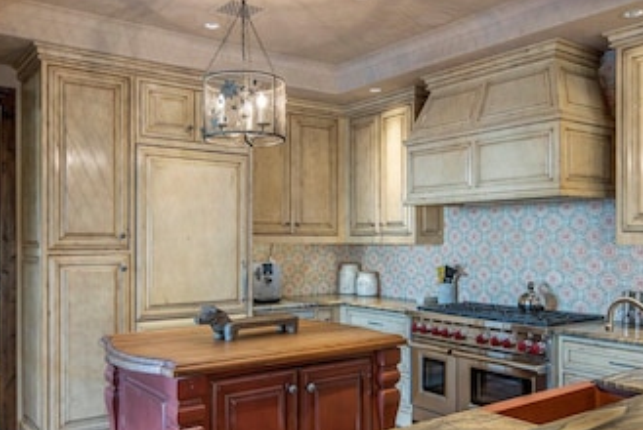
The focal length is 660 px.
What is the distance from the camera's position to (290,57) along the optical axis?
4.85 meters

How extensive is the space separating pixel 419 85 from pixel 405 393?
2.21 meters

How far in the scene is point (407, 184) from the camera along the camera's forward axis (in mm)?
4710

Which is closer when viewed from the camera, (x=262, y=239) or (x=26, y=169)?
(x=26, y=169)

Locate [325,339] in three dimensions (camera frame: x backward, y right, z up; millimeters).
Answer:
(-2828, 17, -545)

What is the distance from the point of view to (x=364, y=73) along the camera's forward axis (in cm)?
487

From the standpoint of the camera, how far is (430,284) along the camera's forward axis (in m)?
5.12

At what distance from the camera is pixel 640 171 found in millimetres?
3453

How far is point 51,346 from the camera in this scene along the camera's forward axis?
12.6 ft

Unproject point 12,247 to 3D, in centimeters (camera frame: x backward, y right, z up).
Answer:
(-431, -203, -22)

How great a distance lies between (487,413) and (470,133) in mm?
2745

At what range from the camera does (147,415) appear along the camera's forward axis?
2.61 metres

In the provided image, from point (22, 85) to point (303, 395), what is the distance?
2.95 m

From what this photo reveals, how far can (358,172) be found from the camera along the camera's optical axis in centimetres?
535

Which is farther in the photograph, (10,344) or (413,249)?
(413,249)

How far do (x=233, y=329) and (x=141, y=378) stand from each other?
43 centimetres

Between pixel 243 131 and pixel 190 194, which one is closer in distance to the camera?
pixel 243 131

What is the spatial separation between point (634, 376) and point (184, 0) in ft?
9.57

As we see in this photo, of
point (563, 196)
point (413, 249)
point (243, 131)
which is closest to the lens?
point (243, 131)

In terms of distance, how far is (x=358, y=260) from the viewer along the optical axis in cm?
580

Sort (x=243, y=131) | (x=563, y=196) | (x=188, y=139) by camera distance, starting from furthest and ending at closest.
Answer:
1. (x=188, y=139)
2. (x=563, y=196)
3. (x=243, y=131)

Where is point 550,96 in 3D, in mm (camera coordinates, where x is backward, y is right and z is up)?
(-3758, 1275, 648)

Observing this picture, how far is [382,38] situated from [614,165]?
1.65m
